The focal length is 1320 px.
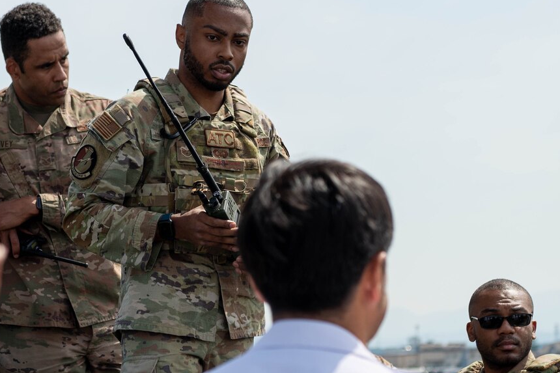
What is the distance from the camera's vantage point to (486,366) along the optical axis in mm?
7508

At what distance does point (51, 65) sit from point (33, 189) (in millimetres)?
657

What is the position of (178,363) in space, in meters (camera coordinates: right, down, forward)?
(-0.43, 0.76, 5.61)

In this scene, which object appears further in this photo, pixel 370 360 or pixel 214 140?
pixel 214 140

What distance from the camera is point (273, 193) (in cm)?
296

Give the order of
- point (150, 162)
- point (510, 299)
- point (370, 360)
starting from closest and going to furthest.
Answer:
1. point (370, 360)
2. point (150, 162)
3. point (510, 299)

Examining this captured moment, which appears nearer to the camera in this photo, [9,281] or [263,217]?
[263,217]

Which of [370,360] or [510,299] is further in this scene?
[510,299]

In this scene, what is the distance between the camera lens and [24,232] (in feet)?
21.8

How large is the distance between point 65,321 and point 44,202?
1.99 feet

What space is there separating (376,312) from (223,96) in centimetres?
342

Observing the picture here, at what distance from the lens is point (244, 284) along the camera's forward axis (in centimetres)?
590

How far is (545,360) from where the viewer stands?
7391 millimetres

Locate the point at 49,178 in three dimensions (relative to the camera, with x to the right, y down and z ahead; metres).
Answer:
(-1.19, -0.04, 6.74)

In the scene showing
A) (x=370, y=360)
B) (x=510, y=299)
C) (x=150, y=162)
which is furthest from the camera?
(x=510, y=299)

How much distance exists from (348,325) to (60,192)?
408cm

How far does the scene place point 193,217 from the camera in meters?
5.68

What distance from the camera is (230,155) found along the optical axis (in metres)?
6.08

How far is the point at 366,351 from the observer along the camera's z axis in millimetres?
2822

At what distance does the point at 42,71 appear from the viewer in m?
6.83

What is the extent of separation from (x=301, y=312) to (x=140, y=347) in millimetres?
2897

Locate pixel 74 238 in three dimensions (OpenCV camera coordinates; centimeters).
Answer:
(-93, 23, 590)

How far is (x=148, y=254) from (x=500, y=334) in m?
2.50
